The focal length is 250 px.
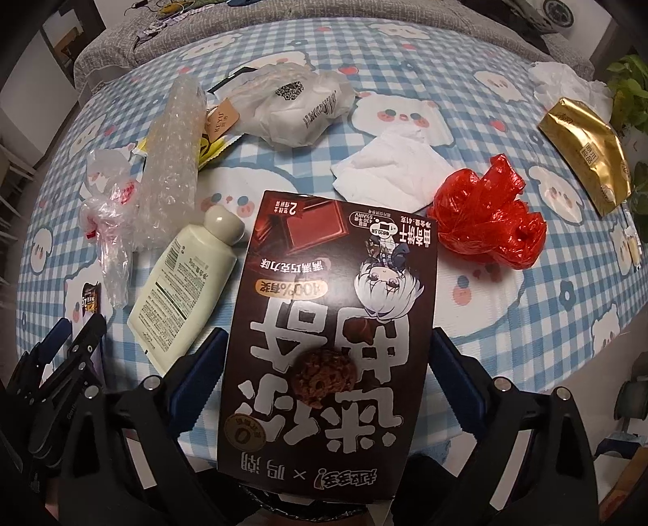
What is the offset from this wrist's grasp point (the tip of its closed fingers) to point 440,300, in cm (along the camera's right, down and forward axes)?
(7.2, -1.2, 2.4)

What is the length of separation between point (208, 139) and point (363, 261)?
173mm

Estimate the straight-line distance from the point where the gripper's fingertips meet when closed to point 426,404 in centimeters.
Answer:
8.2

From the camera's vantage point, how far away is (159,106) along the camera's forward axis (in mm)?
217

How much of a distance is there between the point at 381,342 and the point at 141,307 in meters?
0.160

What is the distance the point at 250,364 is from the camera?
9.9 cm

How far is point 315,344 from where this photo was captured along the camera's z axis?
10.2 cm

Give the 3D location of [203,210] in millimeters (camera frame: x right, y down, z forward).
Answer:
(-97, -40, 171)

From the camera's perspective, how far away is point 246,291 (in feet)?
0.354

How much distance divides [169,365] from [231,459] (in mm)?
81

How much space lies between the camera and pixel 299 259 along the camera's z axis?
111 mm

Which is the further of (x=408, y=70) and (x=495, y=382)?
(x=408, y=70)

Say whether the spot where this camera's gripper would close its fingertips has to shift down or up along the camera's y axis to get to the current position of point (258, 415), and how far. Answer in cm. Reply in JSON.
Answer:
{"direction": "down", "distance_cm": 3.1}

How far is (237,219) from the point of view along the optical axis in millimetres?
140

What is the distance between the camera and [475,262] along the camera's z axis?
160 mm

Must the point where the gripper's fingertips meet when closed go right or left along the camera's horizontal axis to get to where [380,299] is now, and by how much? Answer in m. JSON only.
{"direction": "right", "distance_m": 0.021}

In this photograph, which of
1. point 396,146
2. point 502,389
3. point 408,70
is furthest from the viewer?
point 408,70

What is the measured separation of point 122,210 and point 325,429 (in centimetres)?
19.0

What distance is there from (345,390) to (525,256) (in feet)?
0.388

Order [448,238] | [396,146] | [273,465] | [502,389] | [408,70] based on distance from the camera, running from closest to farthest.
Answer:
[502,389] < [273,465] < [448,238] < [396,146] < [408,70]

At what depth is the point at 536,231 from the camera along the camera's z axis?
4.08 inches

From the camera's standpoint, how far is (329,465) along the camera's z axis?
0.283 ft

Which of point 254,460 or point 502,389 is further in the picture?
point 254,460

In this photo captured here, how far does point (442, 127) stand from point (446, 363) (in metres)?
0.213

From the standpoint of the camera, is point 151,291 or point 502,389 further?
point 151,291

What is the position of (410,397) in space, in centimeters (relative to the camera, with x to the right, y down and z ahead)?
(3.6, 6.0, 9.6)

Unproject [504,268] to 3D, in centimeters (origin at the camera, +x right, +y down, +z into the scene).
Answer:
(13.4, 0.4, 15.9)
